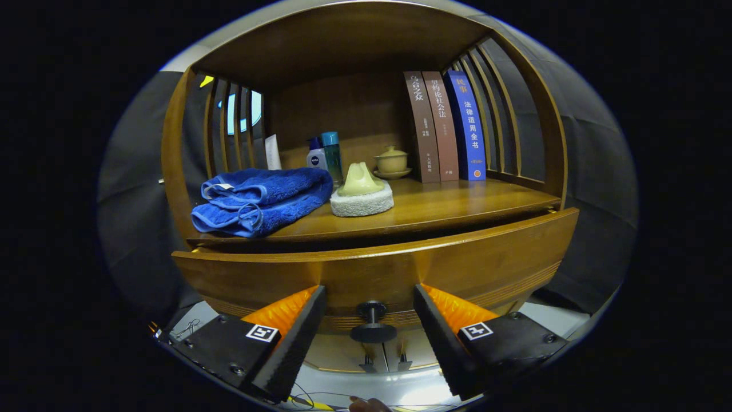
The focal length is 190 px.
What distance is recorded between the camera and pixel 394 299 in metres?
0.14

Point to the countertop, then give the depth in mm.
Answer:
[457, 206], 188 mm

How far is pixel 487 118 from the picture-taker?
29.0 centimetres

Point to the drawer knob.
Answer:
[372,323]

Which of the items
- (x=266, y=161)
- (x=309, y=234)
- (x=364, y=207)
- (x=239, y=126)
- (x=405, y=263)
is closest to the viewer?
(x=405, y=263)

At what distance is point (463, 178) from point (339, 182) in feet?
0.88

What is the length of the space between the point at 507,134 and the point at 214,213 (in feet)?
1.57

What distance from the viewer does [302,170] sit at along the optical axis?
10.31 inches

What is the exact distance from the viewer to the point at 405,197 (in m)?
0.25

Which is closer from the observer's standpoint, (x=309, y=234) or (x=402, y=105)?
(x=309, y=234)

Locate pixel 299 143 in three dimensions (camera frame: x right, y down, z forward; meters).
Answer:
(-0.196, -0.223, 0.457)

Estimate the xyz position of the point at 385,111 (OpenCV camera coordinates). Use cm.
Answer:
(3.9, -31.1, 42.8)

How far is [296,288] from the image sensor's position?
5.24 inches

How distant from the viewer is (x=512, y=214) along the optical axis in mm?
155

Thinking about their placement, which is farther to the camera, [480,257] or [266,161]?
[266,161]

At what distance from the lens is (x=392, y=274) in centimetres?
12.8

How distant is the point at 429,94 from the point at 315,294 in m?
0.39

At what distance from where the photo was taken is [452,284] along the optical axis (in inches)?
5.19

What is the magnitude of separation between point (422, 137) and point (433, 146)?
0.088ft
